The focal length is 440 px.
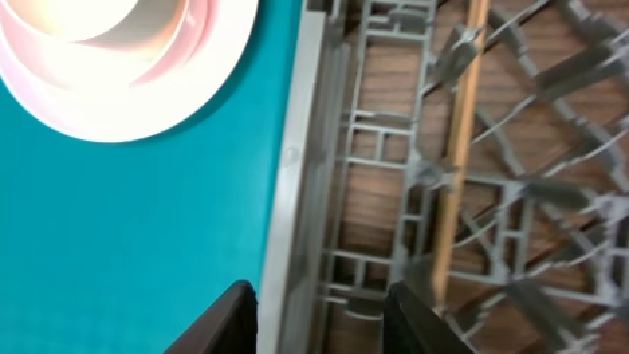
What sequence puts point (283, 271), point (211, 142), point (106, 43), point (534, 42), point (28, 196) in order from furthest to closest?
point (28, 196)
point (211, 142)
point (534, 42)
point (106, 43)
point (283, 271)

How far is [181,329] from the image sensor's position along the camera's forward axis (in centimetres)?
27.9

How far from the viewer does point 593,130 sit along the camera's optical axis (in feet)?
0.662

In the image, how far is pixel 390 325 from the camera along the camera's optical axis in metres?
0.092

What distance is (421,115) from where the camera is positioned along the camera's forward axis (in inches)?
9.48

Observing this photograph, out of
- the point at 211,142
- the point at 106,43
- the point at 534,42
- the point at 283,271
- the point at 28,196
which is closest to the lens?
the point at 283,271

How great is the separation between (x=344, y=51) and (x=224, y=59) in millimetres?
82

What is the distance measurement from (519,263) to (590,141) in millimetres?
71

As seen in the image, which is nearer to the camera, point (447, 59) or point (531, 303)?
point (447, 59)

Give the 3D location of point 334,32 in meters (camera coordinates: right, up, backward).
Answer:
(0.009, 0.060, -0.178)

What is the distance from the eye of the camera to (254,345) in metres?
0.103

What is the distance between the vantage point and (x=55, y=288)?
0.969 feet

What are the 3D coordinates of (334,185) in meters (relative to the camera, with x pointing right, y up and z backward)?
(0.011, -0.004, -0.229)

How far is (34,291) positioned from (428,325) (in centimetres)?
31.0

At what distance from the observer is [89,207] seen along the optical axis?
28.9 centimetres

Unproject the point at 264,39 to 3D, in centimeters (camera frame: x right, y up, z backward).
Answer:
(-3.0, 8.4, -26.3)

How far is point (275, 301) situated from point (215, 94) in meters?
0.151

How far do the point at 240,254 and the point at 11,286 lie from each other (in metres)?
0.168

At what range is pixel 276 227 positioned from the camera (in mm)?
163

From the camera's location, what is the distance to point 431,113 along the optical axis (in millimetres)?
243

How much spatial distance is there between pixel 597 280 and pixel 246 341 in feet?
0.661

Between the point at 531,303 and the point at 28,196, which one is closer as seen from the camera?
the point at 531,303

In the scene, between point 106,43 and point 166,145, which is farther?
point 166,145
